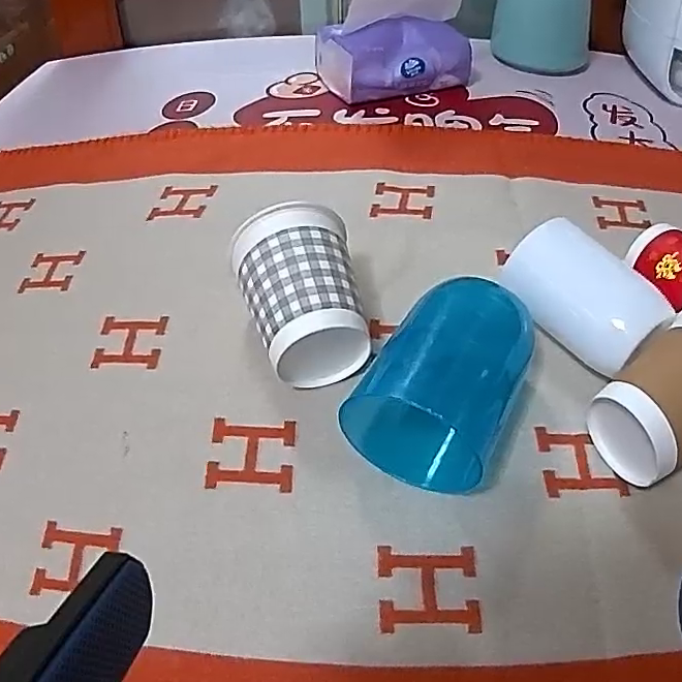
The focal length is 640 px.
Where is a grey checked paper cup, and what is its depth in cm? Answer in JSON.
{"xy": [303, 298], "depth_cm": 31.7}
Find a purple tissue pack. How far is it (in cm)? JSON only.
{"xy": [392, 57], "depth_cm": 55.4}
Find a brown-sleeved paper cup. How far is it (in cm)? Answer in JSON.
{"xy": [681, 396], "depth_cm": 28.5}
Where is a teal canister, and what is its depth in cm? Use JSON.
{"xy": [544, 12], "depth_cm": 58.8}
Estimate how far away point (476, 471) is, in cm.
30.2
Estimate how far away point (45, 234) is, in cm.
43.9
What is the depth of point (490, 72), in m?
0.64
